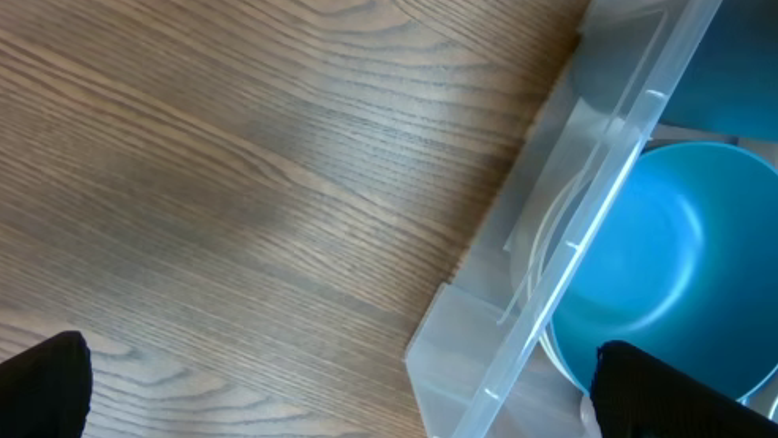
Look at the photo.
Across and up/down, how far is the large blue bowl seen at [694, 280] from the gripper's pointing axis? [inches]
Go 9.7 in right and 6.0 in down.
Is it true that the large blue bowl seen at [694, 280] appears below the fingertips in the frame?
No.
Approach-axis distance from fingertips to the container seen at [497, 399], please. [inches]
Roughly 3.9 in.
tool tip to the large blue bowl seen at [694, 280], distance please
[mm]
approx 364 mm
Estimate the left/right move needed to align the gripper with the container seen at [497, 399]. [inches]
Around 2.8 in right.
